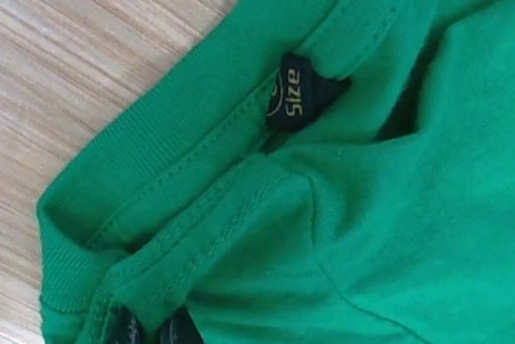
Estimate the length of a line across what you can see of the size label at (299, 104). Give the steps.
Physical size ≈ 1.3 cm
Opposite edges: (286, 131), (315, 73)
Apparent size = sqrt((315 - 286)^2 + (131 - 73)^2) = 65 px
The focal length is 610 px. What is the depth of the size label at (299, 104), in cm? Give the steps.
Distance from the camera = focal length * physical size / apparent size = 610 * 1.3 / 65 = 12.2 cm
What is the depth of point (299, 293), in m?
0.15
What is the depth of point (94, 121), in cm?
13.3
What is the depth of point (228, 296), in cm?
14.8
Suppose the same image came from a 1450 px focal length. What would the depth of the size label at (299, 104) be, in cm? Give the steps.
Distance from the camera = focal length * physical size / apparent size = 1450 * 1.3 / 65 = 29.0 cm
